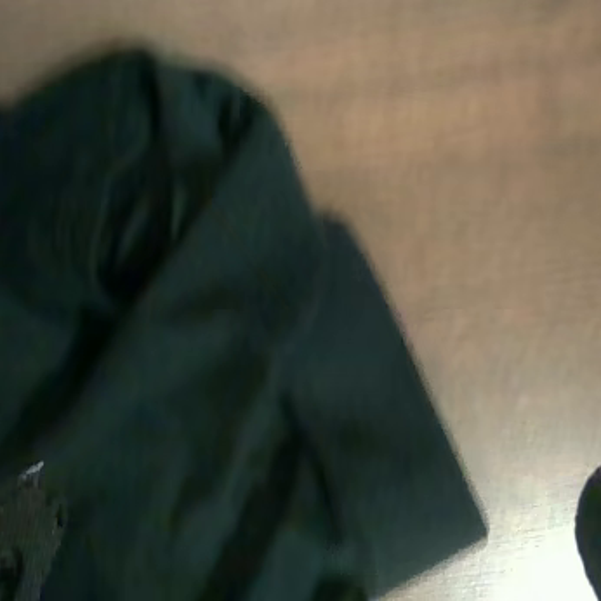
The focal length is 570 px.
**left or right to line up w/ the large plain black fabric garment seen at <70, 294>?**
left

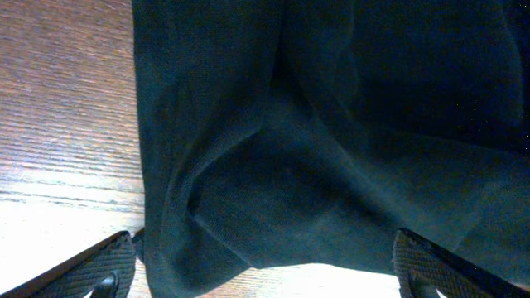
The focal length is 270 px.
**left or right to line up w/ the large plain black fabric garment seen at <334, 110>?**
right

